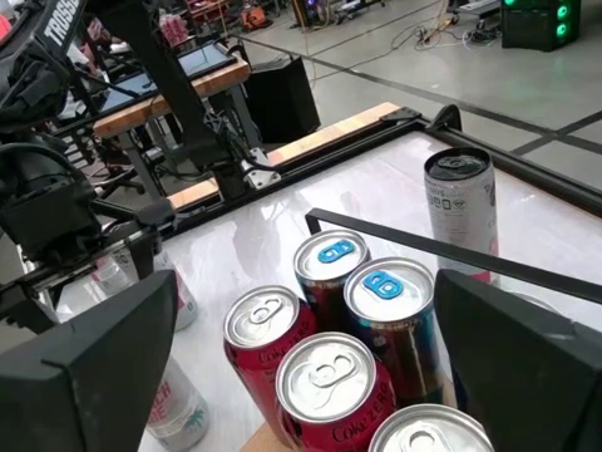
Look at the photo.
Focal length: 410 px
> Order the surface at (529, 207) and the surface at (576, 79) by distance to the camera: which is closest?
the surface at (529, 207)
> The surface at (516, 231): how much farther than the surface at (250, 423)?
10.6 centimetres
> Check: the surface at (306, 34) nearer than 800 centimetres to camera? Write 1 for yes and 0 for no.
1
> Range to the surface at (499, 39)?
351.9 centimetres
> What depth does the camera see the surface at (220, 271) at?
61.0 centimetres
